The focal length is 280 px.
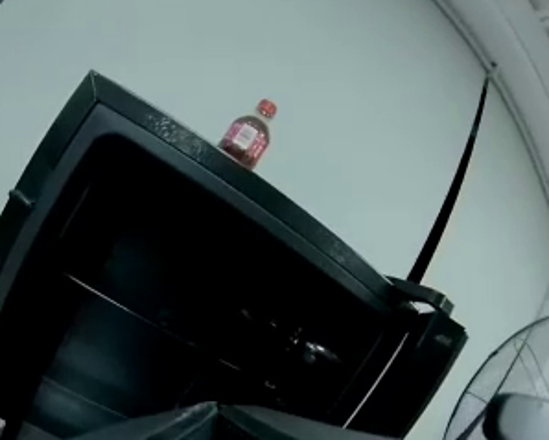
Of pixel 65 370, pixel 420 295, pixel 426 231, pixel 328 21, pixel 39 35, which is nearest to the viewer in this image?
pixel 420 295

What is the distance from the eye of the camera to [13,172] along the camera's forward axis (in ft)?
1.739

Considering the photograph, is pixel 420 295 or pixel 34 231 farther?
pixel 420 295

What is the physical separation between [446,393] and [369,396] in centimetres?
132.8

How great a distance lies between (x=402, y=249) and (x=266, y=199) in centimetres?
98.8

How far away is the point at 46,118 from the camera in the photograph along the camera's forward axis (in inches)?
22.41

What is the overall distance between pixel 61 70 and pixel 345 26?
3.067 feet

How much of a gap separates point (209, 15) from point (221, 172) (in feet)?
2.673

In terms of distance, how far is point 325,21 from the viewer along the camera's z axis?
0.918 metres

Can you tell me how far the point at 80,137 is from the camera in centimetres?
16.9

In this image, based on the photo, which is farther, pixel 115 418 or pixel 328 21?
pixel 328 21

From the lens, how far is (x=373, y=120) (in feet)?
3.245

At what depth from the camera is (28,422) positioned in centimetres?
33.0

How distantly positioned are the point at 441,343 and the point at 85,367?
0.552m

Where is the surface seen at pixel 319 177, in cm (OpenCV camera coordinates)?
(14.2, -13.4, 90.0)

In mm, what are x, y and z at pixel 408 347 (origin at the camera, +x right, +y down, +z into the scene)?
(134, 117, 249)

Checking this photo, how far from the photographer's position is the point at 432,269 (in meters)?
1.110

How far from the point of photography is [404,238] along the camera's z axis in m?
1.067

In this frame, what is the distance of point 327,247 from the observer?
24.0 cm

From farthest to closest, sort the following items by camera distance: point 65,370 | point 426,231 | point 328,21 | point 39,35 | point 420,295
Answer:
point 426,231 > point 328,21 > point 39,35 > point 65,370 > point 420,295

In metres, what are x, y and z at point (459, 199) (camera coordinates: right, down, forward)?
(0.814, -0.109, 1.182)

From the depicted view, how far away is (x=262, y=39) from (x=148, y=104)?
79.6cm

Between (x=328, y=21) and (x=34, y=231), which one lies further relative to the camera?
(x=328, y=21)
